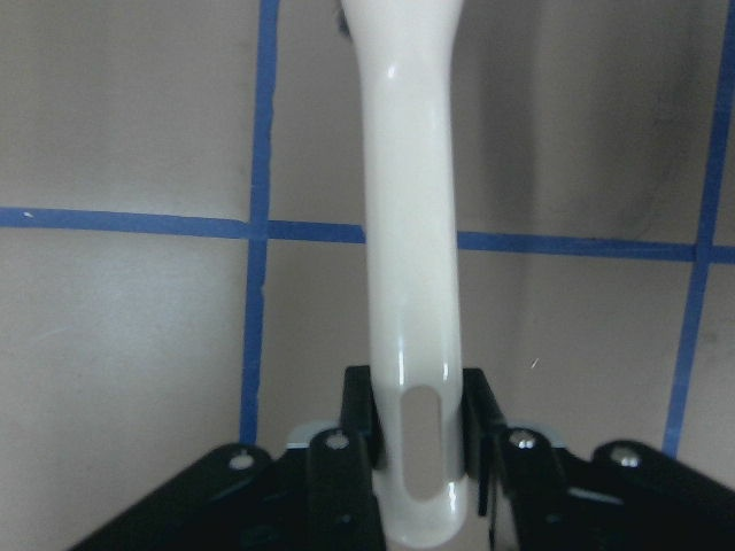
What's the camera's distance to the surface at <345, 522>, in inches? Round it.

3 in.

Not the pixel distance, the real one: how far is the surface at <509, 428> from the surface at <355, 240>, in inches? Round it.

7 in.

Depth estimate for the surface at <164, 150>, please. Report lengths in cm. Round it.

27 cm.

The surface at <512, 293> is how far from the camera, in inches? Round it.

12 in.

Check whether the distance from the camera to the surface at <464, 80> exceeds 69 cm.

Nope.

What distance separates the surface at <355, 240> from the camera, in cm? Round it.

29 cm.

